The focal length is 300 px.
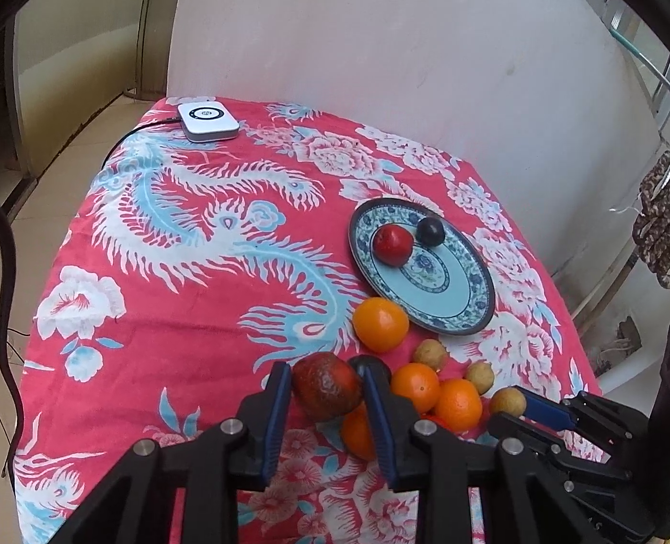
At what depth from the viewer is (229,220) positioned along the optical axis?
0.692 feet

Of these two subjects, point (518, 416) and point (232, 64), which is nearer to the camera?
point (518, 416)

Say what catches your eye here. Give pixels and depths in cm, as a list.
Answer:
- red floral cloth (169, 304): 15.5 cm
- dark red fruit (328, 390): 11.0 cm

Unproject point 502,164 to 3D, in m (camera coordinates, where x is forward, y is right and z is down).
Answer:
(0.528, 0.360, -0.238)

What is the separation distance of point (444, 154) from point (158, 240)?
19.30 inches

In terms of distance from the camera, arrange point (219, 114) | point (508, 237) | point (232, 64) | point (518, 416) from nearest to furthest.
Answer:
point (518, 416) < point (219, 114) < point (232, 64) < point (508, 237)

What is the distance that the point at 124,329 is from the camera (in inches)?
5.29

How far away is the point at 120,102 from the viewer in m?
1.389

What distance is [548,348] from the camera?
0.252 meters

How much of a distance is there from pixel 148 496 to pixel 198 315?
4.83 inches

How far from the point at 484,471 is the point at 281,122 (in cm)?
40.3

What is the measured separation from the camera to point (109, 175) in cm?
20.1

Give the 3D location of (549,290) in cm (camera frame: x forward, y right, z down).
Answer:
(33.0, 30.0, 1.9)

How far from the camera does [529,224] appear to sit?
69.9cm

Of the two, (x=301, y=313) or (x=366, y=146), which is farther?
(x=366, y=146)

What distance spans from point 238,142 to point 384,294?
227 mm

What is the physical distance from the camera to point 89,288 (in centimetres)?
13.9

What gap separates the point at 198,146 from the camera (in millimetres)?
259
